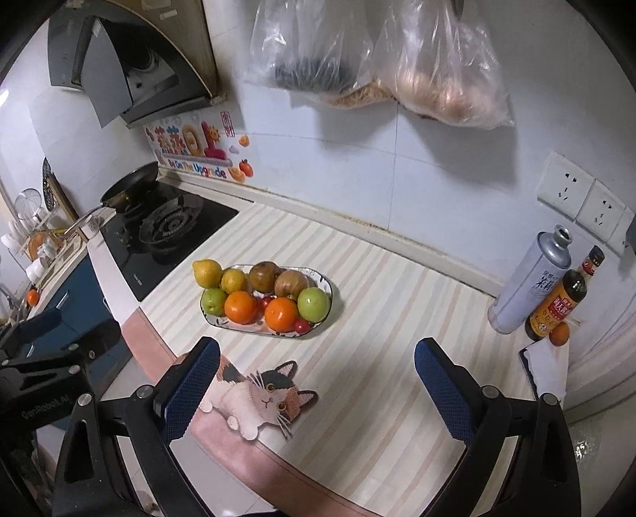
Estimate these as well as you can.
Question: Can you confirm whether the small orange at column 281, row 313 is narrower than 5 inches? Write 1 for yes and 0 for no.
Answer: 1

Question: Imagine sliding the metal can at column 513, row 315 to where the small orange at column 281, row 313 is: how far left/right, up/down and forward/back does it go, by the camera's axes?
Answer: Left by 16.9 inches, up by 0.4 inches and forward by 2.8 inches.

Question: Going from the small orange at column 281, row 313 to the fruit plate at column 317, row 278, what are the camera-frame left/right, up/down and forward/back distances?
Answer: Right by 2.4 inches, up by 2.2 inches and forward by 3.3 inches.

